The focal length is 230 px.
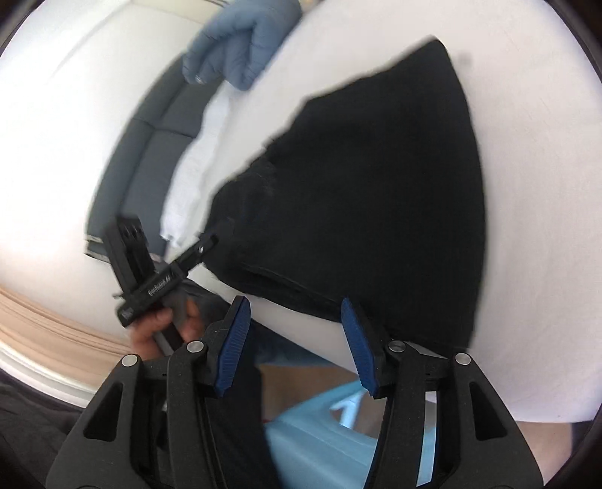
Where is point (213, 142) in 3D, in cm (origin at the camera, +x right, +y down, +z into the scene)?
(-46.4, -59.7, 109.8)

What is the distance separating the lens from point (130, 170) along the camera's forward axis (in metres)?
1.180

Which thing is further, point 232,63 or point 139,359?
point 232,63

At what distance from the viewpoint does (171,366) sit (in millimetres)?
63

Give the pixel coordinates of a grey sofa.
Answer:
(154, 151)

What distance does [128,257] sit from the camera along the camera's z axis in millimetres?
186

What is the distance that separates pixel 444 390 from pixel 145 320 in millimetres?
248

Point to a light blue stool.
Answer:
(339, 440)

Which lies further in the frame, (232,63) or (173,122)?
(173,122)

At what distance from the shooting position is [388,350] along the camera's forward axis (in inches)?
3.00

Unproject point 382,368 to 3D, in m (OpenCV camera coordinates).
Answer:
(0.029, 0.041, 0.071)

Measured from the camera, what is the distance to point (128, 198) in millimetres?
1192

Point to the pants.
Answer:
(369,196)

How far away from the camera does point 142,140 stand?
1.198 metres

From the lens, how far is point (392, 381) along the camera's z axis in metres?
0.065

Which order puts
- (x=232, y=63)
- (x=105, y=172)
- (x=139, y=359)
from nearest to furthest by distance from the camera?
(x=139, y=359)
(x=232, y=63)
(x=105, y=172)

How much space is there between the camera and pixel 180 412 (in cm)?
4.7

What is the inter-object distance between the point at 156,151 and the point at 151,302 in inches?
60.28

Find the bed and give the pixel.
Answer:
[534, 188]

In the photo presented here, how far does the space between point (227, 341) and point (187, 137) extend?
1678 mm

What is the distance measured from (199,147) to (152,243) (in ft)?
2.208
